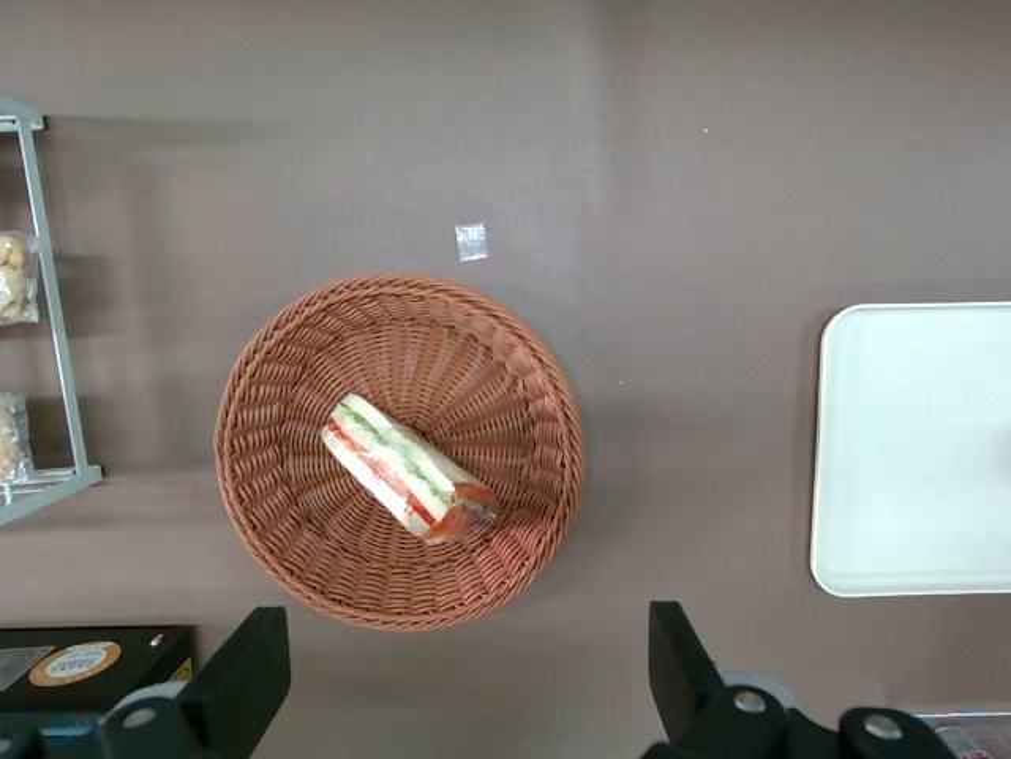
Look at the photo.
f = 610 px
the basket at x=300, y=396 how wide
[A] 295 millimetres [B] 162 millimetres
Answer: [A] 295 millimetres
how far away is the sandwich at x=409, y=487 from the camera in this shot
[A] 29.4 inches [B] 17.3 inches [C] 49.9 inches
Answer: [B] 17.3 inches
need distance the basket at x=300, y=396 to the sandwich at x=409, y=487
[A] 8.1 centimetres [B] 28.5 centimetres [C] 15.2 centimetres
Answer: [C] 15.2 centimetres
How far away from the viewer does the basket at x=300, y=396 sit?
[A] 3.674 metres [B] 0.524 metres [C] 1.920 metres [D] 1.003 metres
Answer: [B] 0.524 metres
